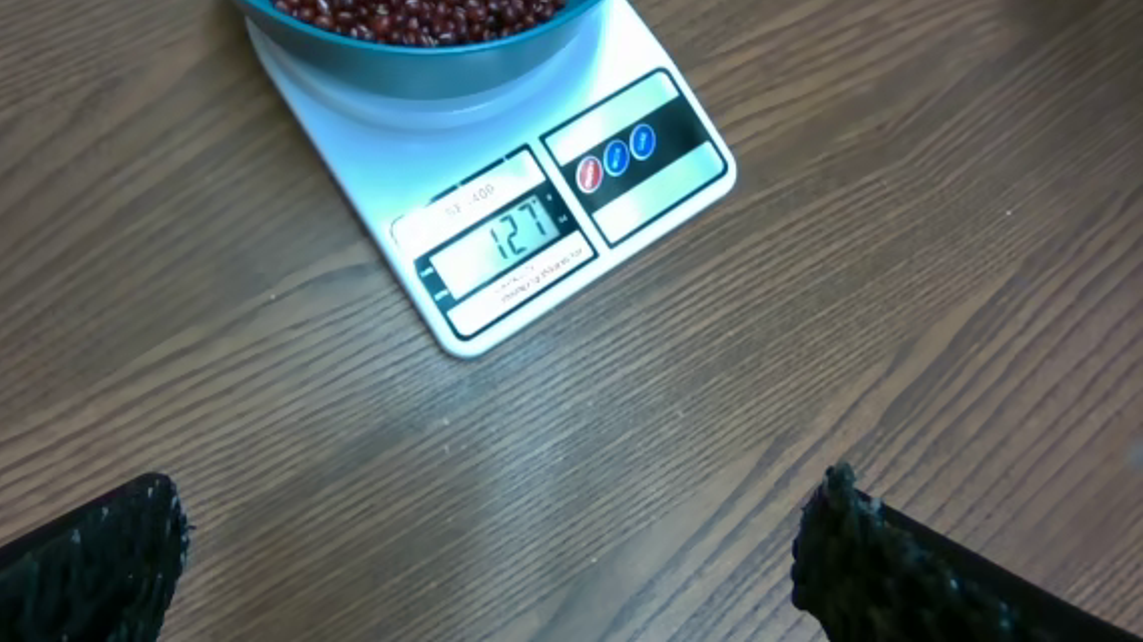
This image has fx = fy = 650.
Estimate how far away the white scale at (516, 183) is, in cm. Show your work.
Real span ≈ 15.1 cm
Opposite edges: (350, 199), (637, 15)
Span in the image = √((637 - 350)² + (199 - 15)²) = 341 px
Depth = focal length · real span / span in the image = 650 · 15.1 / 341 = 28.8 cm
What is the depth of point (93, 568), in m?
0.076
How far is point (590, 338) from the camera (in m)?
0.277
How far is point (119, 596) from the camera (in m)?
0.082
